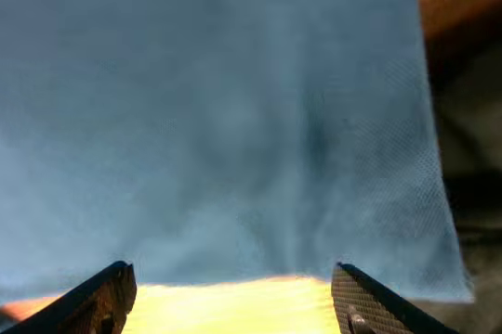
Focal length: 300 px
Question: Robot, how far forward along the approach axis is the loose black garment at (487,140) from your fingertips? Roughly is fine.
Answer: 2 cm

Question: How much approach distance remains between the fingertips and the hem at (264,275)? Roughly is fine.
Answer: 7 cm

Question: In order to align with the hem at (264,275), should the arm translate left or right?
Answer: Right

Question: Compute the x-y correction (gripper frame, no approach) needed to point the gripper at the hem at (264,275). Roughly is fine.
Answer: Right: 2 cm; down: 7 cm

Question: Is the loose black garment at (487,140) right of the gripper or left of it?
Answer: Right

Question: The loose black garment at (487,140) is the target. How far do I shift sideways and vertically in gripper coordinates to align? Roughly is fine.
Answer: Right: 8 cm; up: 4 cm

